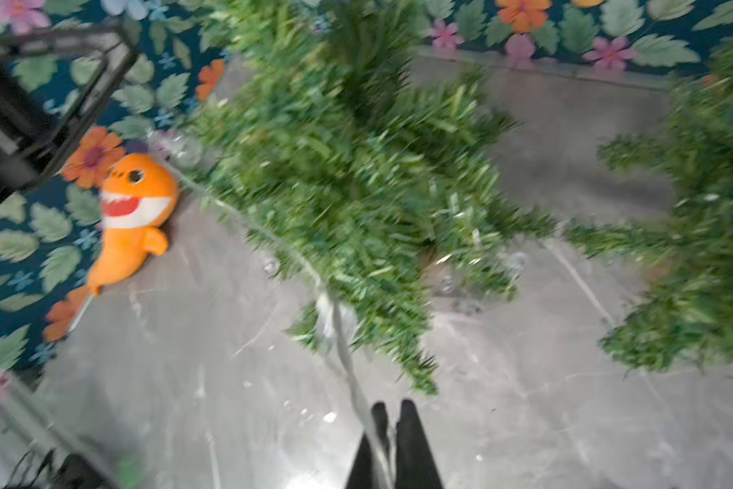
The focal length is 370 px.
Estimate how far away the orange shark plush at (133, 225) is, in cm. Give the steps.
Physical size ≈ 19.3 cm
Opposite edges: (126, 278), (144, 154)
Apparent size = √((144 − 126)² + (278 − 154)²) = 125 px
Depth = focal length × physical size / apparent size = 370 × 19.3 / 125 = 57.1 cm
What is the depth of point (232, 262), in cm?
58.3
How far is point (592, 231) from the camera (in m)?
0.330
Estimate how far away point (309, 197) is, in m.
0.206
